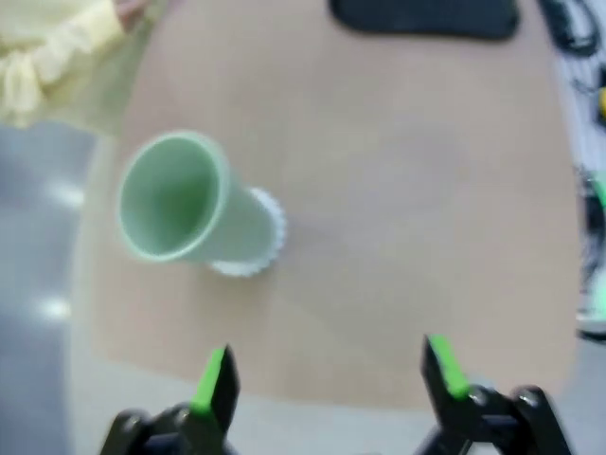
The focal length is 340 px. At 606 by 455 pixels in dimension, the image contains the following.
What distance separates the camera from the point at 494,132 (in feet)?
1.082

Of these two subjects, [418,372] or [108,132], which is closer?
[418,372]

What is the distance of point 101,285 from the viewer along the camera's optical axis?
400 millimetres

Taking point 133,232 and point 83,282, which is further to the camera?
point 83,282

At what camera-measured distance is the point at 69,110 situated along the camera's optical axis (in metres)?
0.551

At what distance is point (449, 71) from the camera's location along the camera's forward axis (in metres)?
0.351

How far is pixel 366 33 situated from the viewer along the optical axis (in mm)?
381

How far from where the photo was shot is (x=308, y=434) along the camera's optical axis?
1.174 ft

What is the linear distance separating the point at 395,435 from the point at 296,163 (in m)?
0.320

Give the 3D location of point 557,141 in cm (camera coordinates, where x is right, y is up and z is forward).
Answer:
(29.2, 10.4, 31.1)

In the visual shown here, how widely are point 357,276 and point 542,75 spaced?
0.340 m

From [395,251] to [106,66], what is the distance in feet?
1.980

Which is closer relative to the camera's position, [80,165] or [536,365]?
[536,365]

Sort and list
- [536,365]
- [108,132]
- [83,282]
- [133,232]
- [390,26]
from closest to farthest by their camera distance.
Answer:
[133,232] → [536,365] → [390,26] → [108,132] → [83,282]

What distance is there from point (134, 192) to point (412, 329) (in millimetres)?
277

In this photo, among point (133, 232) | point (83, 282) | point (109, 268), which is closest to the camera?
point (133, 232)

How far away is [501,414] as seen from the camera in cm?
8.4

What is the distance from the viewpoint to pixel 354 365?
327 millimetres

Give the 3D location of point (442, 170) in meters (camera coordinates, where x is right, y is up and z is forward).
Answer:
(0.146, 0.065, 0.337)

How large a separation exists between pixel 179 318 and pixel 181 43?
1.274 feet

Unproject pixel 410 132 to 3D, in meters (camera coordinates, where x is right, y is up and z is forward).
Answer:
(0.116, 0.108, 0.350)

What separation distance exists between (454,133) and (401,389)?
0.273 m

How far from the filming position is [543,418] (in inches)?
2.88
